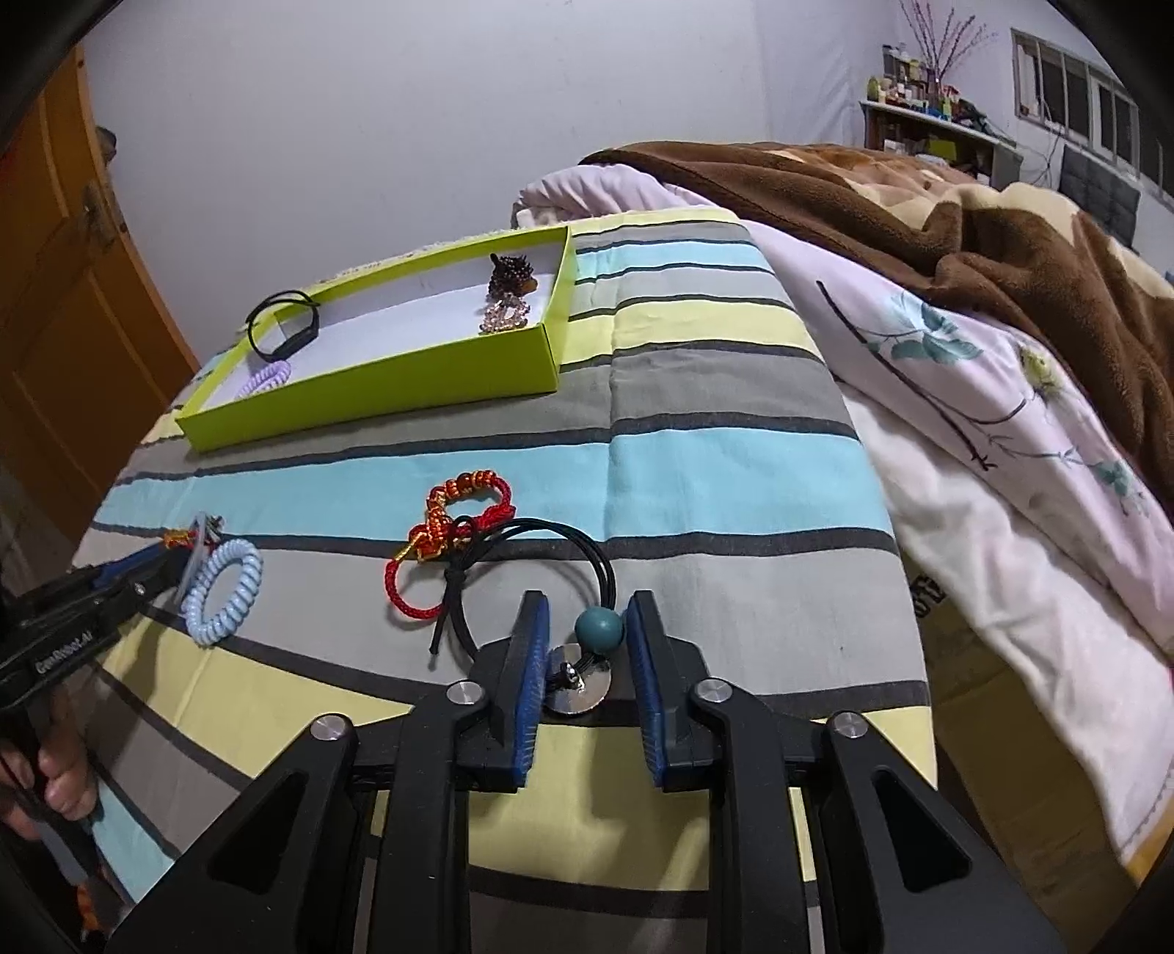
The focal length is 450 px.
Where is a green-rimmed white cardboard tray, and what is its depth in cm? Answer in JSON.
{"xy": [417, 352], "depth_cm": 18.1}
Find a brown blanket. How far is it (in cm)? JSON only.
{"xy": [821, 187], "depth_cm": 41.5}
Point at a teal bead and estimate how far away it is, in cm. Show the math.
Pixel: (596, 627)
Endpoints: (591, 651), (606, 607)
Span in pixels = sqrt((606 - 591)^2 + (651 - 607)^2) = 46 px
True span ≈ 1.2 cm
Depth = focal length * true span / span in pixels = 450 * 1.2 / 46 = 11.7 cm
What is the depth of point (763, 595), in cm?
12.1
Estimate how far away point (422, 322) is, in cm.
27.6
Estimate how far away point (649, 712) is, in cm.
7.7
